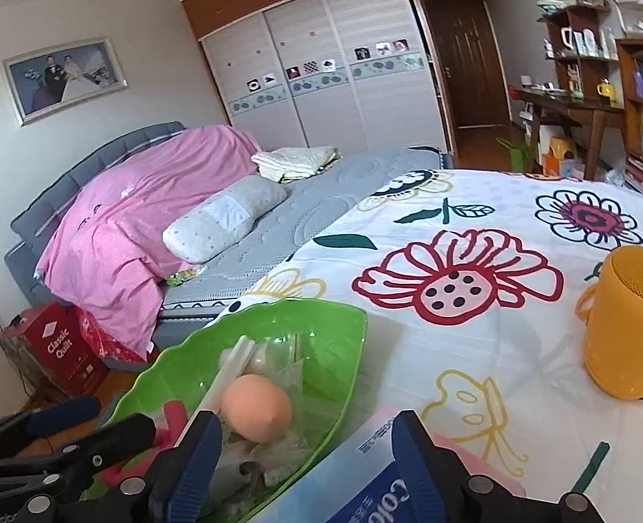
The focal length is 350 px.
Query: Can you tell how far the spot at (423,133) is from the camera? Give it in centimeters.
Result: The depth is 322.0 cm.
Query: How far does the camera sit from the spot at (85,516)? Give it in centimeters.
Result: Around 5.2 cm.
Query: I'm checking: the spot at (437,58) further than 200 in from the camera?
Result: no
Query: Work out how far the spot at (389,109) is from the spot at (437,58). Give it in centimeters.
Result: My estimate is 75.0 cm.
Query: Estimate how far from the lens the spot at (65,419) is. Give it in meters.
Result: Looks like 0.167 m.
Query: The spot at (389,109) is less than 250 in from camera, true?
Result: yes
